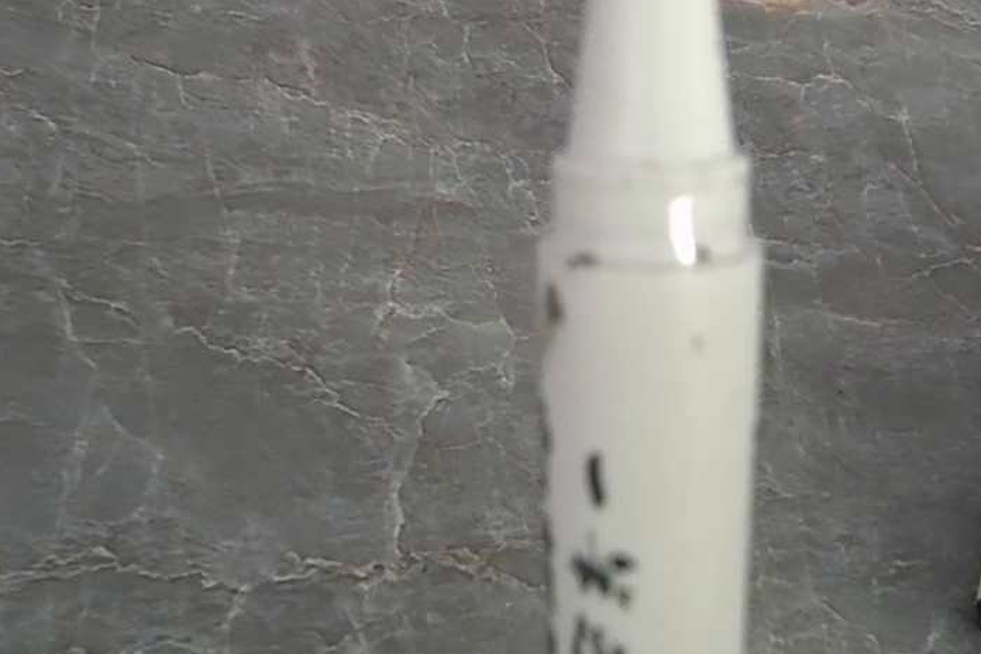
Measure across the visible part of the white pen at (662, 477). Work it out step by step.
Actual span ≈ 1.2 cm
Endpoints: (547, 477), (751, 477)
Span in pixels = 751 − 547 = 204 px
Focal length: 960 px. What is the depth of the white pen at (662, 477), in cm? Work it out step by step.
Depth = focal length × actual span ÷ span in pixels = 960 × 1.2 ÷ 204 = 5.6 cm
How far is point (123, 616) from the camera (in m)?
0.200
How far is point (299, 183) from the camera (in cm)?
24.7
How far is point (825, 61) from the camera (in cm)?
31.7
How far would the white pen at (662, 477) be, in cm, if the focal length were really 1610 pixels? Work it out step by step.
Depth = focal length × actual span ÷ span in pixels = 1610 × 1.2 ÷ 204 = 9.5 cm
